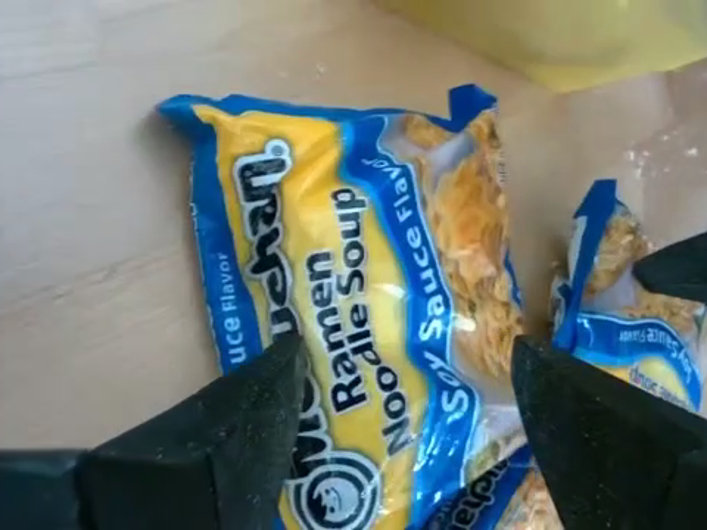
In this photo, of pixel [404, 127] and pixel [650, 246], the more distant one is pixel [650, 246].
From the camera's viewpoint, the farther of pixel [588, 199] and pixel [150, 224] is pixel [588, 199].
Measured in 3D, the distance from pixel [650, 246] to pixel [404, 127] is 6.7 in.
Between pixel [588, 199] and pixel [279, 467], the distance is 8.0 in.
